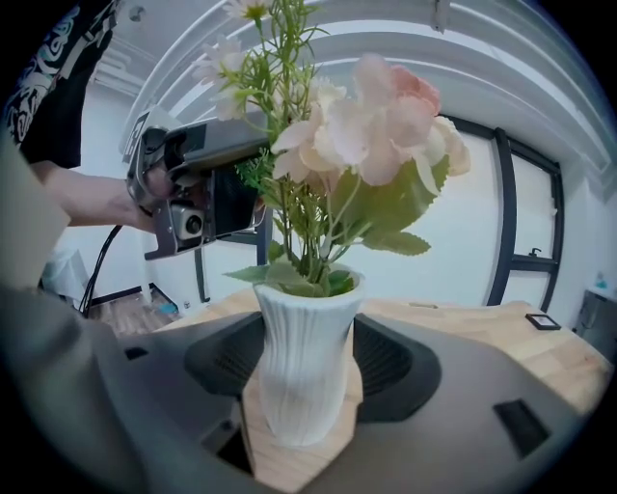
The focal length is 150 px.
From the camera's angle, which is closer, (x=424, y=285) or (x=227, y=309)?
(x=227, y=309)

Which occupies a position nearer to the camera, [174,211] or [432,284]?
[174,211]

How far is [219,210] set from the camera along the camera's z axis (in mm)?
134

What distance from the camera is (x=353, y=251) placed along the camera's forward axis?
2.975ft

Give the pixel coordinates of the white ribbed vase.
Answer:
(306,362)

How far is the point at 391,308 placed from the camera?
46.1cm

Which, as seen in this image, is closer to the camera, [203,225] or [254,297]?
[203,225]

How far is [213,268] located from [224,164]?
158.8cm

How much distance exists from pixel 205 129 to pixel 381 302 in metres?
0.635

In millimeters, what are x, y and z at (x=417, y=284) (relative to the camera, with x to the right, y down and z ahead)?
(699, 262, 787)

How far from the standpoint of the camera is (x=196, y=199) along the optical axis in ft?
0.401

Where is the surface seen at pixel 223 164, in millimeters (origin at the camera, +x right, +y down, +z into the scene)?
(-66, -61, 95)

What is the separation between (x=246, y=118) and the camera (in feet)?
0.220

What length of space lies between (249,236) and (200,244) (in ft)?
3.332

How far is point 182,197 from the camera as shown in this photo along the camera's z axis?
11.1 cm

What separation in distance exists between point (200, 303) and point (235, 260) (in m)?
0.845

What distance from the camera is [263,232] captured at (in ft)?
3.303

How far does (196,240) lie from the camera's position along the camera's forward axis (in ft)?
0.413
